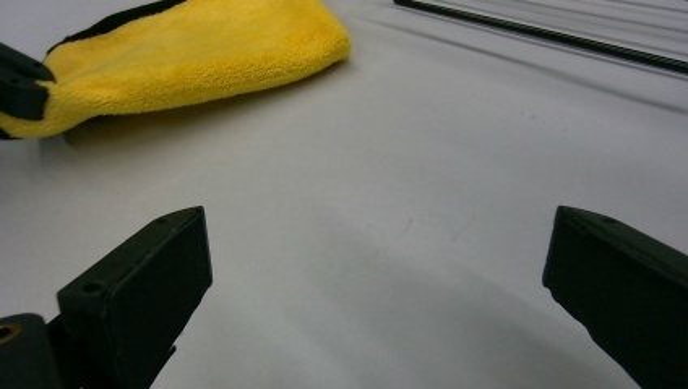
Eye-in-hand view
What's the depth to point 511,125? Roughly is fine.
17 centimeters
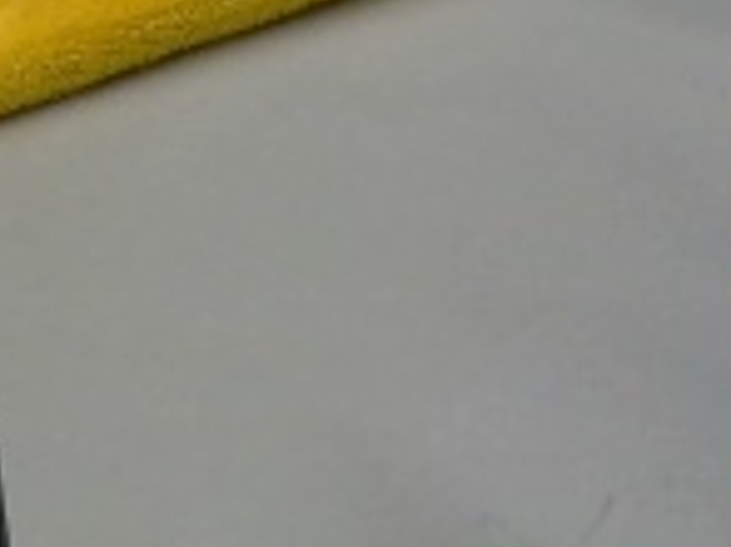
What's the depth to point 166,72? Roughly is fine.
24 centimeters
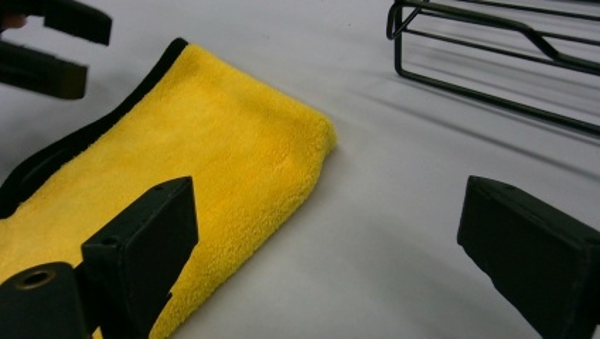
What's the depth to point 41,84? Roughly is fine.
17 centimeters
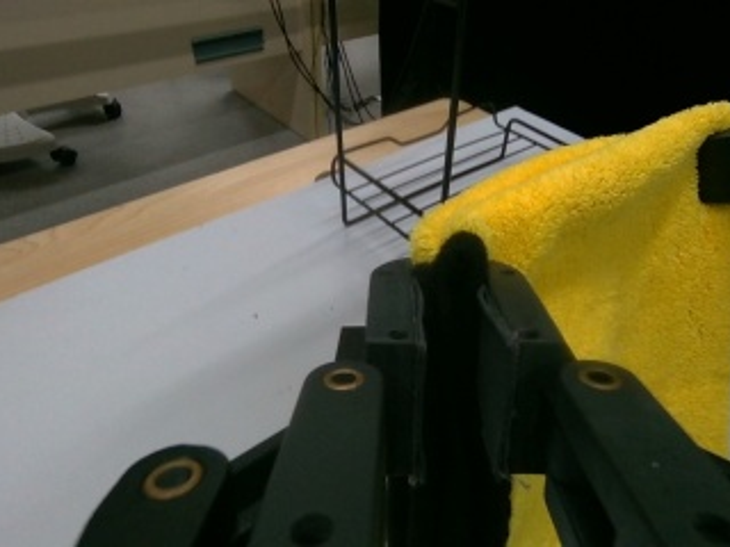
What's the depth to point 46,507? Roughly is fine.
24 centimeters
